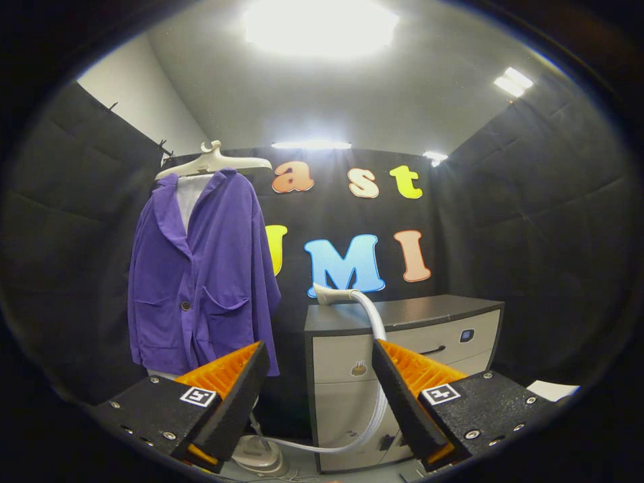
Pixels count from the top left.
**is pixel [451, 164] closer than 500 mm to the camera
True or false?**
false

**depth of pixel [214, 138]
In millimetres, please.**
2740 mm

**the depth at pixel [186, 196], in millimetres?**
501 mm

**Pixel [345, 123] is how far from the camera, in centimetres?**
254.4 cm

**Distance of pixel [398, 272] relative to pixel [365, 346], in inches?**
26.5 in

